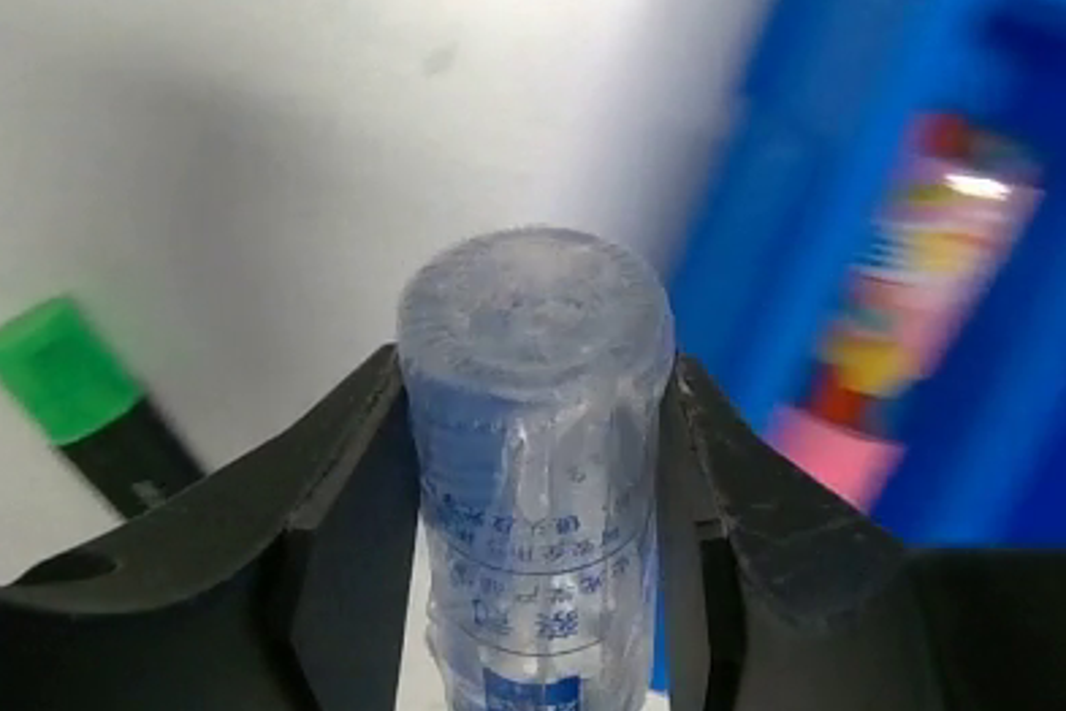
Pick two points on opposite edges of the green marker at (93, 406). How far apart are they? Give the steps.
Real size: about 2.6 cm
Edge pixels: (51, 440), (131, 376)
Size in pixels = sqrt((131 - 51)^2 + (440 - 376)^2) = 102 px
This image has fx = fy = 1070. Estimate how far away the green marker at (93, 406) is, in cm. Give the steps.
Distance from the camera = focal length * real size / size in pixels = 1070 * 2.6 / 102 = 27.3 cm
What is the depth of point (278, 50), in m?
0.276
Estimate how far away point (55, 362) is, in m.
0.275
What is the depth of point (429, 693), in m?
0.363
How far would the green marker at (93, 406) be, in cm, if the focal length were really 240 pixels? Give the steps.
Distance from the camera = focal length * real size / size in pixels = 240 * 2.6 / 102 = 6.1 cm
